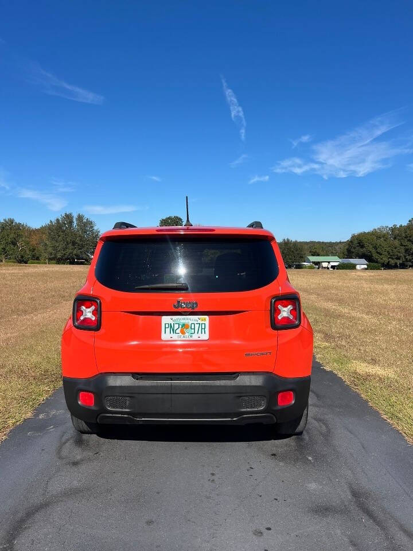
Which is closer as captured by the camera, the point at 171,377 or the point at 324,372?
the point at 171,377

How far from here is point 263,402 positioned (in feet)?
8.85

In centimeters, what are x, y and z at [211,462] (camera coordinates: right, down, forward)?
(4, 149, 293)

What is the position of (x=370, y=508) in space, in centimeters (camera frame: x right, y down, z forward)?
(105, 149, 236)

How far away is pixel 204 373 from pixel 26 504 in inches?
56.1

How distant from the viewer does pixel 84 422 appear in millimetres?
3238

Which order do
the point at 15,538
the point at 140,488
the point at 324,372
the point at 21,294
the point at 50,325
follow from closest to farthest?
1. the point at 15,538
2. the point at 140,488
3. the point at 324,372
4. the point at 50,325
5. the point at 21,294

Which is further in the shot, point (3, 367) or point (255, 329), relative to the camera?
point (3, 367)

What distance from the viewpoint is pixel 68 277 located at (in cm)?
3212

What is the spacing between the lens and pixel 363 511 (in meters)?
2.34

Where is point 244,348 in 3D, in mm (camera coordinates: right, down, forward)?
(270, 525, 2643)

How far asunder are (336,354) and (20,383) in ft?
16.5

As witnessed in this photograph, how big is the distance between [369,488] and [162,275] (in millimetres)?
2102

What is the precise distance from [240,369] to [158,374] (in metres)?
0.59

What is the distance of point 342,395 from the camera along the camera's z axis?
454 cm

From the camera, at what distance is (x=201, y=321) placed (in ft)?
8.71

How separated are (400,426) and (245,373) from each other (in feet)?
6.67

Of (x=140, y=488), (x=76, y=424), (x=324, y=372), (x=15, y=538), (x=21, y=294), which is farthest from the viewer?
(x=21, y=294)

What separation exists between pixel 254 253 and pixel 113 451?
2.04 metres

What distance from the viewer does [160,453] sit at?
307 cm

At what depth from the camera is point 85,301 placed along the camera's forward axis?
2.76 meters

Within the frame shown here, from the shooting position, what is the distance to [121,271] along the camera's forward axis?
2801 mm

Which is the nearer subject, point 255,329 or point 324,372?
point 255,329
